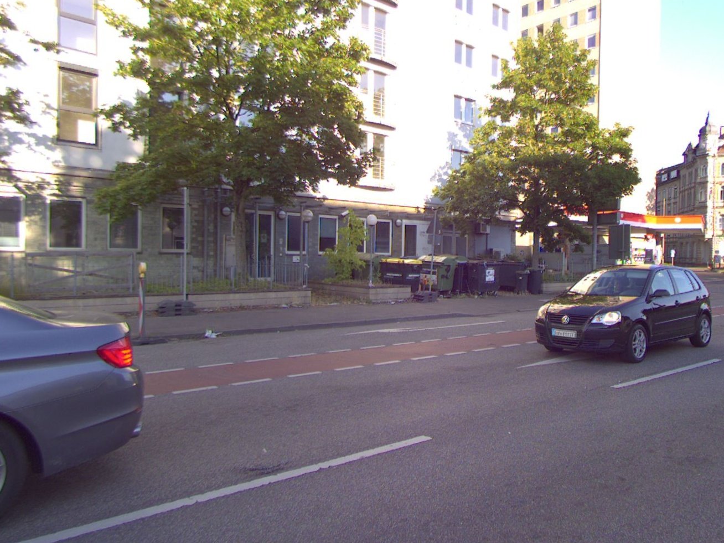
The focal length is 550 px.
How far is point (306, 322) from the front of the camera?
1305 centimetres

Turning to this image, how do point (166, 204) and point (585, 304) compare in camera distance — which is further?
point (166, 204)

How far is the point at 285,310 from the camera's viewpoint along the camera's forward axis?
48.6 feet

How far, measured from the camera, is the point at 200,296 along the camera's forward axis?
48.1ft

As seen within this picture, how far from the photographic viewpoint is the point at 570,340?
8.27 metres

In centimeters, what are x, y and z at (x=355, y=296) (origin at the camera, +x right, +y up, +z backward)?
(-18, -80, -1819)

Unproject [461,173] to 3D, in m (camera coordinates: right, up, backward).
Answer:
(4.77, 4.48, -25.71)

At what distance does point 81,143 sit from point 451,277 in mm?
13003

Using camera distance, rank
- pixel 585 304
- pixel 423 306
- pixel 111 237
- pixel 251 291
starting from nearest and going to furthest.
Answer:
pixel 585 304 → pixel 251 291 → pixel 423 306 → pixel 111 237

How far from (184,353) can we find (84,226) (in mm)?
11090

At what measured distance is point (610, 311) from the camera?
311 inches

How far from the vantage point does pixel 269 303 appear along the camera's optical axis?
51.6ft

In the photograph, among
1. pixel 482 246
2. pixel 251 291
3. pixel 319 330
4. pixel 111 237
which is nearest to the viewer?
pixel 319 330

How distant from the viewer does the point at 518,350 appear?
896 cm

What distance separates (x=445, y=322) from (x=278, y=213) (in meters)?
10.8

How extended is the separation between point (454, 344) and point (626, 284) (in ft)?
11.0

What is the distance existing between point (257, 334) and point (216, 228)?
9814 millimetres

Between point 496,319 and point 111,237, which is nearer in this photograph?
point 496,319

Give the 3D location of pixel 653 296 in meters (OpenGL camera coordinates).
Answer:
(4.59, -0.38, -8.23)

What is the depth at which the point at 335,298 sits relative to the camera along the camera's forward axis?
59.3 feet

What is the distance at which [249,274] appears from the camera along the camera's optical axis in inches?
735

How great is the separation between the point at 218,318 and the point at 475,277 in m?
10.4
